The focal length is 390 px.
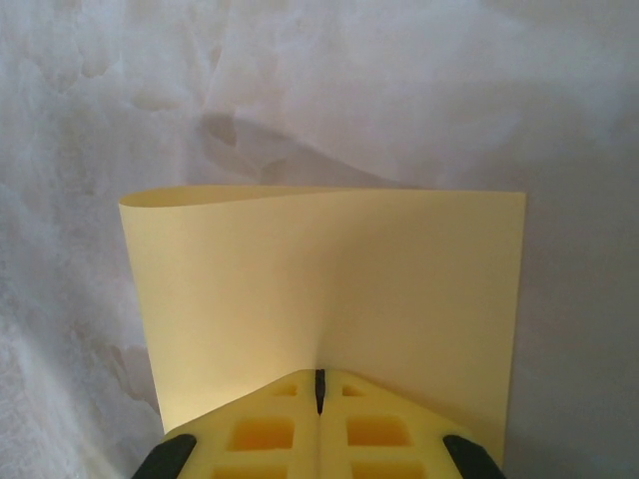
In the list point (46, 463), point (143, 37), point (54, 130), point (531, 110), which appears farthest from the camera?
point (46, 463)

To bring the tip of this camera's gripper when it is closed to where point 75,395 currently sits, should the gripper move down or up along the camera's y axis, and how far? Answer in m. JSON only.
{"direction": "down", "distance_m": 0.045}

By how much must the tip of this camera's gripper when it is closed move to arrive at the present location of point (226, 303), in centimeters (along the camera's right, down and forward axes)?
(-2.5, -2.0, 0.9)

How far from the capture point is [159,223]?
0.360 feet

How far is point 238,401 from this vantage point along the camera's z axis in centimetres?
7.5

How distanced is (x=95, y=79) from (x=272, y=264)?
10.6 cm

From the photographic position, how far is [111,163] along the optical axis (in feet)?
0.469

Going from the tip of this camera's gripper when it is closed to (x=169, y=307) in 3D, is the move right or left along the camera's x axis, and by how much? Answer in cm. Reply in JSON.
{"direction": "left", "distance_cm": 4.5}

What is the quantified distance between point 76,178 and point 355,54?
13.8cm

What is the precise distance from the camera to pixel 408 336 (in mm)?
78

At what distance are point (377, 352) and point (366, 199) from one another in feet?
0.107

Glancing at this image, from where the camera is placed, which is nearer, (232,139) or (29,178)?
(232,139)

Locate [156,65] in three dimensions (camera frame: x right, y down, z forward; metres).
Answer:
(-0.049, -0.053, 0.117)

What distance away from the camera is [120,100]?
13.2cm

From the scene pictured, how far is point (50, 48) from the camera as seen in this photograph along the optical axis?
158 mm

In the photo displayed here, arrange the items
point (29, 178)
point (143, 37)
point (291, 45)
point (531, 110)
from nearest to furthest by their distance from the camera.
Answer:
1. point (531, 110)
2. point (291, 45)
3. point (143, 37)
4. point (29, 178)

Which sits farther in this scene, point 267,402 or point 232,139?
point 232,139

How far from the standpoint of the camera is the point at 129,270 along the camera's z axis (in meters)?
0.147

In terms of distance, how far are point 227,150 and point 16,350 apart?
257mm

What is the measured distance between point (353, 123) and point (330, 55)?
0.59 inches

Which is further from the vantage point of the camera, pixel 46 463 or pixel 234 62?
pixel 46 463

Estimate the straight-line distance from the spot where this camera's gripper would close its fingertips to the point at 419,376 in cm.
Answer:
2.6

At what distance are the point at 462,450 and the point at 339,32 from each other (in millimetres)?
78

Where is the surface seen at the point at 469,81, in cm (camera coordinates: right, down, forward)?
(2.5, -2.7, 6.5)

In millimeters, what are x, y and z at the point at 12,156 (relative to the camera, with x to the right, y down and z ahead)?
(-163, -46, 206)

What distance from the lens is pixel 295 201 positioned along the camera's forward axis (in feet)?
0.281

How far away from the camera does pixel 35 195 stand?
19.5 centimetres
